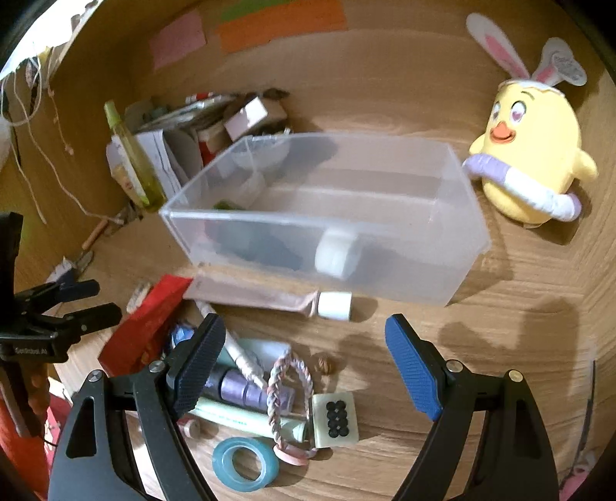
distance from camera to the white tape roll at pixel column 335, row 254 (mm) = 164
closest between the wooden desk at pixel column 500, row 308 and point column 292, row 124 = wooden desk at pixel column 500, row 308
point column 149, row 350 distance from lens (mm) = 159
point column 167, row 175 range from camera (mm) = 307
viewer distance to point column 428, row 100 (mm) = 252
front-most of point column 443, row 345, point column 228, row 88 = point column 443, row 345
